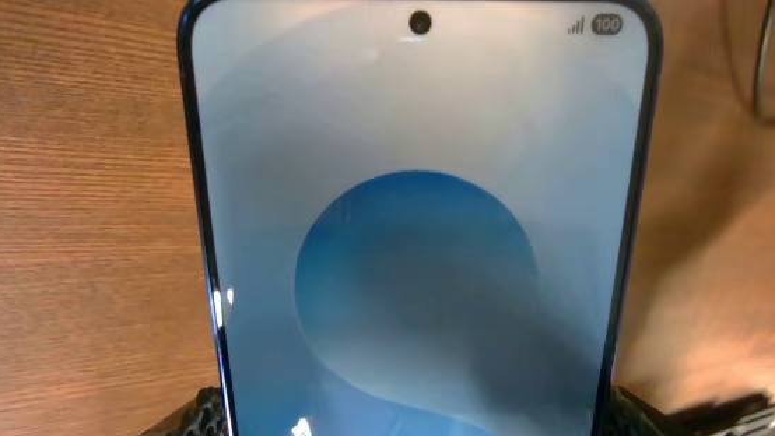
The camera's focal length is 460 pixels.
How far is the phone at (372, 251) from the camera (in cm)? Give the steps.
True span: about 7.9 cm
Opposite edges: (204, 251), (630, 251)
Apparent span = 630 - 204 = 426 px
Distance from the camera = focal length * true span / apparent span = 460 * 7.9 / 426 = 8.5 cm
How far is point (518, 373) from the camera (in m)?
0.091
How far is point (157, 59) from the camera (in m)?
0.176
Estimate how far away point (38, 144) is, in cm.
17.1
